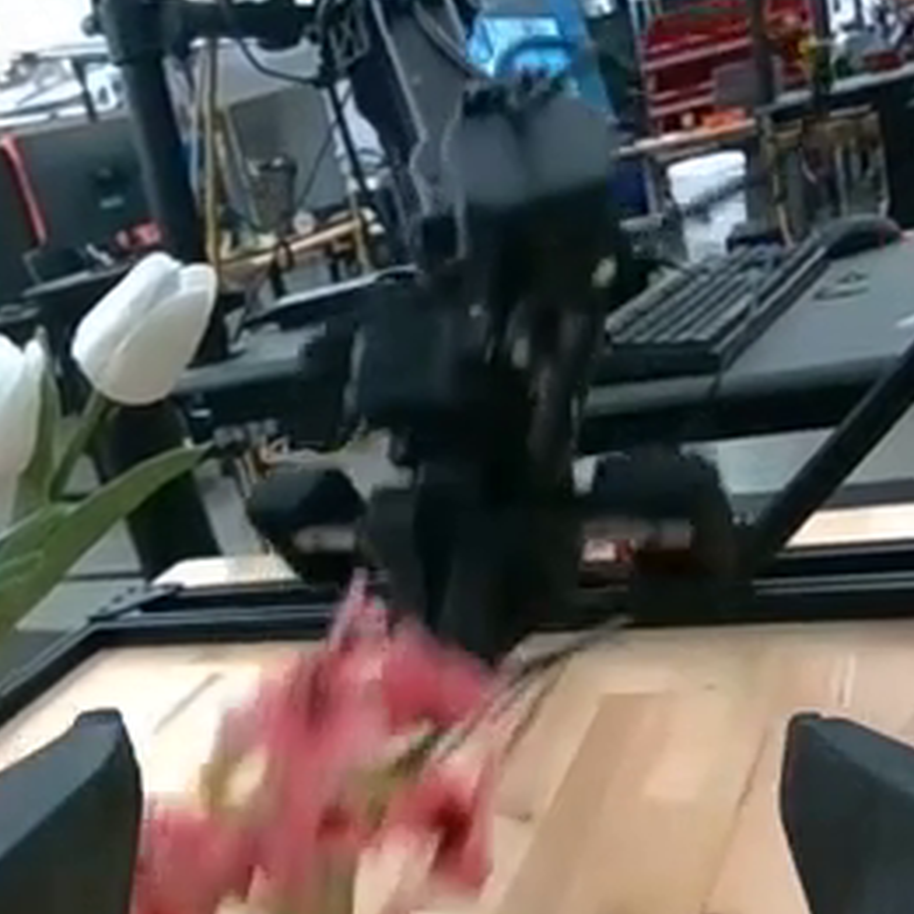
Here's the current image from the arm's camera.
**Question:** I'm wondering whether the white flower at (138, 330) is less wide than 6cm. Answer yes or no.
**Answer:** Yes.

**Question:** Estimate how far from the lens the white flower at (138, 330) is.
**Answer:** ~34cm.

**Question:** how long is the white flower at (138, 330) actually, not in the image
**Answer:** ~5cm.

